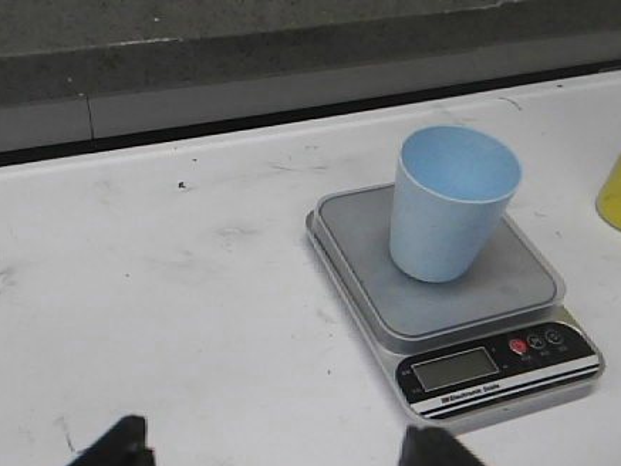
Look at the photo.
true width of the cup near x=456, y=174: 6.9cm
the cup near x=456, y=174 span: 10.0cm
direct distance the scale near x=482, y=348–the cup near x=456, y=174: 11.6cm
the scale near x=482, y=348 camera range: 45.8cm
